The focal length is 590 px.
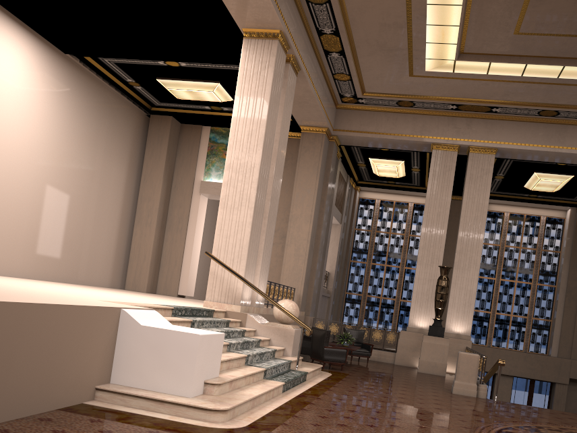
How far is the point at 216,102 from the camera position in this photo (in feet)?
56.0

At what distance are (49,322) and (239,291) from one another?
20.1 feet

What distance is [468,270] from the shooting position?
1646 cm

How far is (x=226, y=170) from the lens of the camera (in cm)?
1156

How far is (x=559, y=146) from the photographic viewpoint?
16372mm

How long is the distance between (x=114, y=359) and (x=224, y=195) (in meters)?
5.63

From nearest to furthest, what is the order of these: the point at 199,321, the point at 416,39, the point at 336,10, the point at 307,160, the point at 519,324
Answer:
1. the point at 199,321
2. the point at 336,10
3. the point at 416,39
4. the point at 307,160
5. the point at 519,324

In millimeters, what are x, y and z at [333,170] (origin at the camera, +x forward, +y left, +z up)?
(18412, -1387, 1385)

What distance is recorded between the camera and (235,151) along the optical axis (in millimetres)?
11595

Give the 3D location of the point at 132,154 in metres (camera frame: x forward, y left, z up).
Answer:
(18.12, 4.65, 1.81)

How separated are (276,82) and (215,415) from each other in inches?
305

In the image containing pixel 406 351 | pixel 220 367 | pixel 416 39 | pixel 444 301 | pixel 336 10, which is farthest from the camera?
pixel 406 351

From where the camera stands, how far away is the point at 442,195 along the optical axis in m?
17.0

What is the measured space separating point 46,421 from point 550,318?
21.6m

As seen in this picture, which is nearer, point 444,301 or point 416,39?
point 416,39

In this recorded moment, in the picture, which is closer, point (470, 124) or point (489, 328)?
point (470, 124)

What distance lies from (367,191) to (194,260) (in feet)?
30.1

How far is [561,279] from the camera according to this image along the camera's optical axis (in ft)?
72.8

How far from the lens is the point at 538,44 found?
1308 cm

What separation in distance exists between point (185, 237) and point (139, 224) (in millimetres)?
1418

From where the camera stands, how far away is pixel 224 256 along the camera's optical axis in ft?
37.0

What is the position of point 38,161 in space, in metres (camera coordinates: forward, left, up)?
(13.95, 5.73, 1.24)

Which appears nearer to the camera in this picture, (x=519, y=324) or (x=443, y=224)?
(x=443, y=224)
